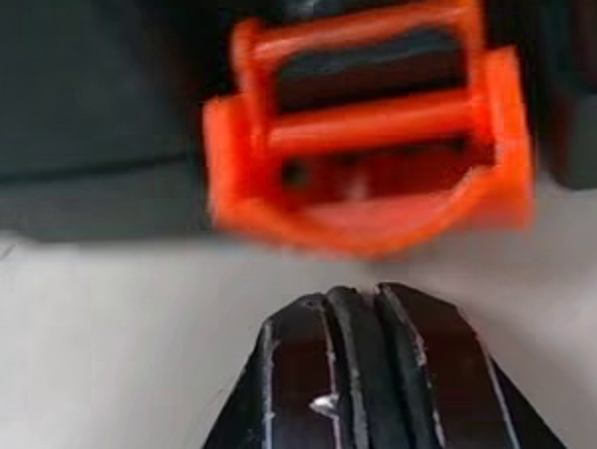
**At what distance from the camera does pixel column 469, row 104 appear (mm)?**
around 72 millimetres

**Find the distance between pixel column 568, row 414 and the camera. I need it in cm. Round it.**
around 9 centimetres

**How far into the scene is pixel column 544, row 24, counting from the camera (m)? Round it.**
around 0.08 metres

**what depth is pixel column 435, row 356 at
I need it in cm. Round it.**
around 7 centimetres

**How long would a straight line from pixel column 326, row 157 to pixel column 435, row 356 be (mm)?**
around 23 millimetres

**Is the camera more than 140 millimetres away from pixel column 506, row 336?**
no

